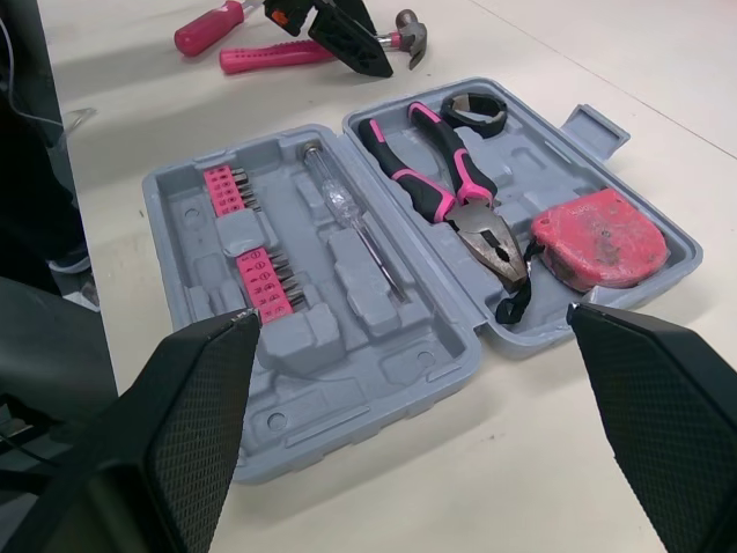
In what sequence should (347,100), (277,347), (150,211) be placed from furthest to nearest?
1. (347,100)
2. (150,211)
3. (277,347)

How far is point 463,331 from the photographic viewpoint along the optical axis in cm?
20.4

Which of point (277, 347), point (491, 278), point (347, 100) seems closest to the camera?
point (277, 347)

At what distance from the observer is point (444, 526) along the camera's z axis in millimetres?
169

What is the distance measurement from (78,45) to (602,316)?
526mm

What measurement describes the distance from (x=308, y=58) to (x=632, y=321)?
1.257 ft

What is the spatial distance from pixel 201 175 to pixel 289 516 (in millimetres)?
203

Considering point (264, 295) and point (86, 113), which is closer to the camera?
point (264, 295)

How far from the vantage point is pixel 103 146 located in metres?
0.331

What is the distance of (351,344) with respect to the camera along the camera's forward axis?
21.1 cm

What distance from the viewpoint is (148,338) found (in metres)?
0.227

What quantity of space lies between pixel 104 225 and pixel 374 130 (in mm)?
179

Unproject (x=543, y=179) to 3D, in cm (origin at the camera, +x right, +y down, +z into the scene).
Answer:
(10.6, -5.9, 27.4)

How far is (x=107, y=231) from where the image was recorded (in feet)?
0.900

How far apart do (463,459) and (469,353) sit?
0.044 meters

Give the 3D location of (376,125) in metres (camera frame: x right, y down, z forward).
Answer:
(0.006, -0.101, 0.305)

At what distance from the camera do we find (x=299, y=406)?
0.633ft

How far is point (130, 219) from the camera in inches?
11.03

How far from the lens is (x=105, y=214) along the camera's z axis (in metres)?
0.283

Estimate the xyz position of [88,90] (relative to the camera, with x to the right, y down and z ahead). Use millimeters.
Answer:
(-237, -157, 384)

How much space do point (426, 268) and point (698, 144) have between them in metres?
0.236

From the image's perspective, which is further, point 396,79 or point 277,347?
point 396,79

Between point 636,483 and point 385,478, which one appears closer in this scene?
point 636,483
